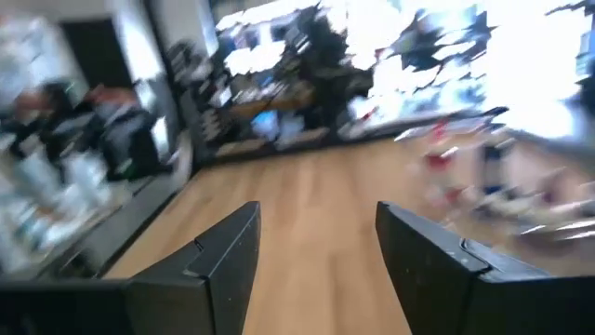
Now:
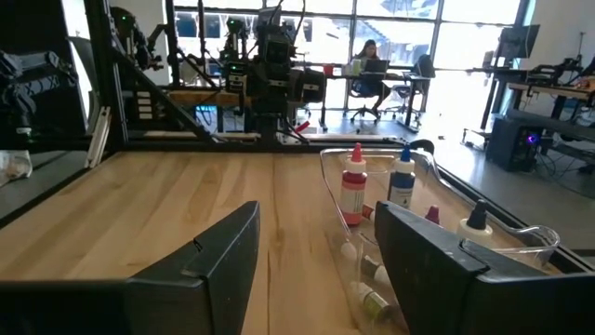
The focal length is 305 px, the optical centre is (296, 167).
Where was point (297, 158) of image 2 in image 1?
[366, 150]
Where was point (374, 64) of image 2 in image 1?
[426, 35]
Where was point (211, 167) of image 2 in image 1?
[286, 170]
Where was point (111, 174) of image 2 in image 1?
[200, 190]
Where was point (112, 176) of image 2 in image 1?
[201, 191]
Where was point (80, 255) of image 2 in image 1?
hidden
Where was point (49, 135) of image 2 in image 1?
[144, 163]
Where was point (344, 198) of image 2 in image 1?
[429, 183]
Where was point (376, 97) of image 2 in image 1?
[437, 67]
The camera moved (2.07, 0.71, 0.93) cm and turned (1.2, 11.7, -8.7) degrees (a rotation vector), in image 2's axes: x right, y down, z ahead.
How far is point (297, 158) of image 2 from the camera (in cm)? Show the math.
Same point in image 1: (366, 150)
Lens distortion: small
Without the rotation = (366, 150) rotated by (-1.2, -11.7, 8.7) degrees = (304, 163)
Disparity in x = 304 - 297 = 7 px, too small to triangulate
Depth by eye ≈ 73.5 cm
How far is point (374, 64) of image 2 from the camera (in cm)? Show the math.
Same point in image 1: (426, 35)
Lens distortion: small
Without the rotation = (426, 35) rotated by (-1.2, -11.7, 8.7) degrees = (373, 66)
Disparity in y = 66 - 64 = 2 px, too small to triangulate
Depth by eye ≈ 407.0 cm
